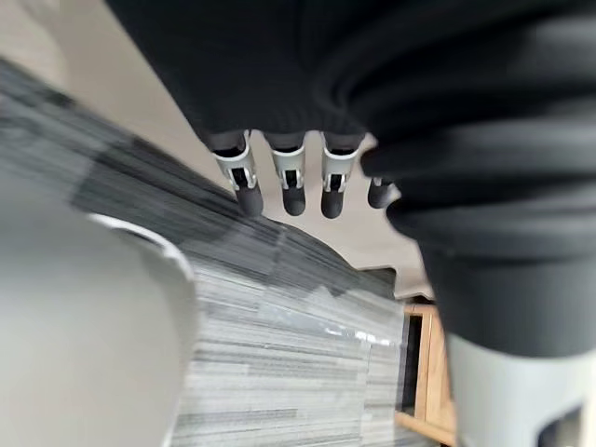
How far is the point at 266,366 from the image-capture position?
0.638m

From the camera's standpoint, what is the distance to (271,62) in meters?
0.064

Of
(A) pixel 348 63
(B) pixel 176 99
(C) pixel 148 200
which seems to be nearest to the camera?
(A) pixel 348 63

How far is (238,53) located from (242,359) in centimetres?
63.3

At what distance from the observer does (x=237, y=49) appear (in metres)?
0.062

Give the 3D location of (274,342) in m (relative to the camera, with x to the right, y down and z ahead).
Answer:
(-0.074, 0.257, 0.658)

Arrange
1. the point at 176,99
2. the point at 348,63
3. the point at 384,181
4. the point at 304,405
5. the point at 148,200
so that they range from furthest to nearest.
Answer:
the point at 304,405 > the point at 148,200 > the point at 384,181 > the point at 176,99 > the point at 348,63

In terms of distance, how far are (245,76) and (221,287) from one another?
0.557m

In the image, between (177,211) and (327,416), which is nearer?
(177,211)

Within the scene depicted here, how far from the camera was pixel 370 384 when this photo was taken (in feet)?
2.794

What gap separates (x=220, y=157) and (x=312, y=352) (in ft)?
2.275

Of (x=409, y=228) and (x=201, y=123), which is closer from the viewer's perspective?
(x=409, y=228)

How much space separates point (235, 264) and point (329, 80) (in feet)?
1.885

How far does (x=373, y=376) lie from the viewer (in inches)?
33.98

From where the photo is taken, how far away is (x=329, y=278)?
790 millimetres

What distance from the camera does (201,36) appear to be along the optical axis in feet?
0.198

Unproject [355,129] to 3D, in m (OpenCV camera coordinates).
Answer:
(0.015, -0.032, 0.088)

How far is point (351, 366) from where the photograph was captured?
2.667ft

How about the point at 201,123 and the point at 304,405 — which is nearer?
the point at 201,123

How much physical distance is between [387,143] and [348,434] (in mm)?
926

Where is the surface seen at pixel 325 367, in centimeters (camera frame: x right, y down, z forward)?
(5.2, 36.0, 75.2)

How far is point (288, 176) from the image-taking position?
15.5 cm

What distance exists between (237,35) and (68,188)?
528 millimetres
